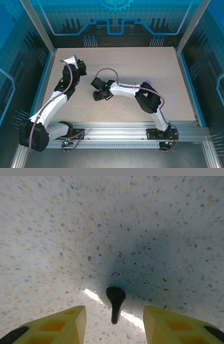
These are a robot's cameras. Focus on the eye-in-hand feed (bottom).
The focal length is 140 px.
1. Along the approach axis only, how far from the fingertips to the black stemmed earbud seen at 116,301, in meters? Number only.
0.013
